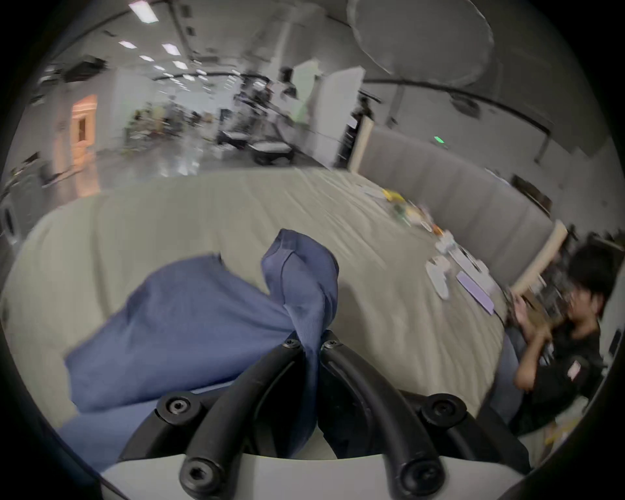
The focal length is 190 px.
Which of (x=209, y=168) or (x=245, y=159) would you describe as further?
(x=245, y=159)

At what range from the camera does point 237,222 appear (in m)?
0.431

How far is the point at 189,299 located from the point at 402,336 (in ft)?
1.131

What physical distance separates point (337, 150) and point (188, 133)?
5.028 meters

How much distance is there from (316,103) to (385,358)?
4010mm

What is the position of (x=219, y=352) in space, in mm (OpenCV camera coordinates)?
(-107, 116, 174)

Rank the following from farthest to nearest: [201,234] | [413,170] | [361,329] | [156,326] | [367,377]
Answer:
[413,170] > [201,234] > [361,329] > [156,326] > [367,377]

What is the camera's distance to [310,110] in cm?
310.5

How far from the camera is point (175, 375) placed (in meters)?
0.137

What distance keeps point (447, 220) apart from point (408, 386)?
72.3 centimetres

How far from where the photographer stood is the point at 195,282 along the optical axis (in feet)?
0.809

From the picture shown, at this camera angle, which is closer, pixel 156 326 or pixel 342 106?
pixel 156 326

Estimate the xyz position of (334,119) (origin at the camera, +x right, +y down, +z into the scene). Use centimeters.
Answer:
(34.8, -208.8, 245.4)

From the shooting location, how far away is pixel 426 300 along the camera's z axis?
1.170ft

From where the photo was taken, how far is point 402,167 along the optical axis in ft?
2.653

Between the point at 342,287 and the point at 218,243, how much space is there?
10.55 inches

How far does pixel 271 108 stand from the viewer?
2.046 metres

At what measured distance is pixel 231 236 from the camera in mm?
386

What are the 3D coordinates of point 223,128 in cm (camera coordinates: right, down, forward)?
(-179.0, -247.1, 292.0)

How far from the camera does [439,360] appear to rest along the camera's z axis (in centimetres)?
24.2

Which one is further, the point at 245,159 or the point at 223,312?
the point at 245,159

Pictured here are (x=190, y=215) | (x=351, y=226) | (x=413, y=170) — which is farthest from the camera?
(x=413, y=170)

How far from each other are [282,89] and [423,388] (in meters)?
3.005
